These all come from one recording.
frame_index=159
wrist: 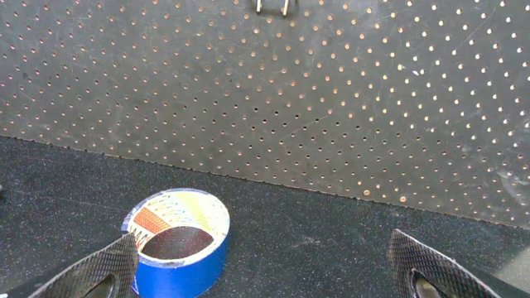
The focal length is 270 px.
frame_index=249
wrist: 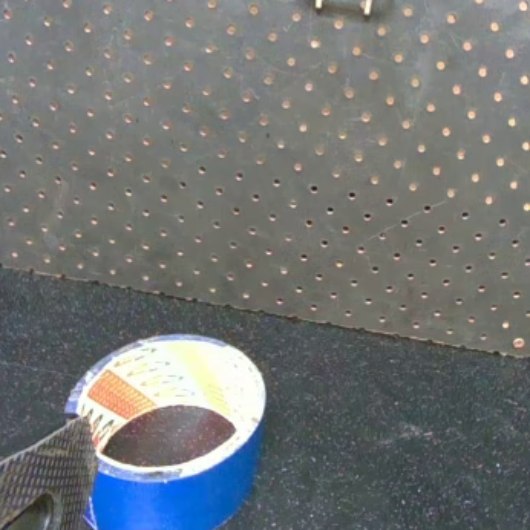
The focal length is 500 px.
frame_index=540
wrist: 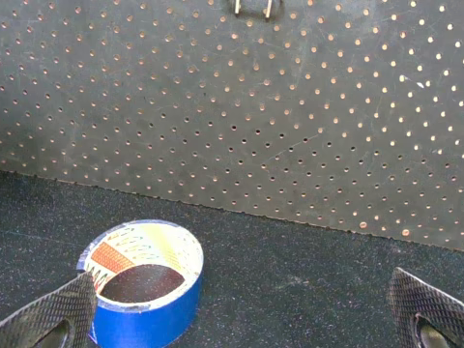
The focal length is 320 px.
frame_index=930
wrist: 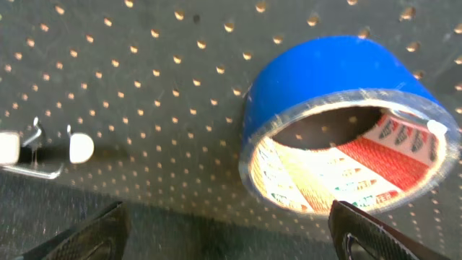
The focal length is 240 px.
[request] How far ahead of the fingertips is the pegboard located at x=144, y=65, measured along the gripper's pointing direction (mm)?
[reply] approximately 70 mm
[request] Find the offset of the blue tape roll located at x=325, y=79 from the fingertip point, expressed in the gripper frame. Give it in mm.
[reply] right 39 mm, up 47 mm and forward 24 mm
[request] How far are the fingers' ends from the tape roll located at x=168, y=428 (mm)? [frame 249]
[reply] approximately 211 mm
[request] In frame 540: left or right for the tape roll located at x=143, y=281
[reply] left
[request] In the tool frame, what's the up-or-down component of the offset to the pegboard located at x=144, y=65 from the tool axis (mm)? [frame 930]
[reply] up 42 mm
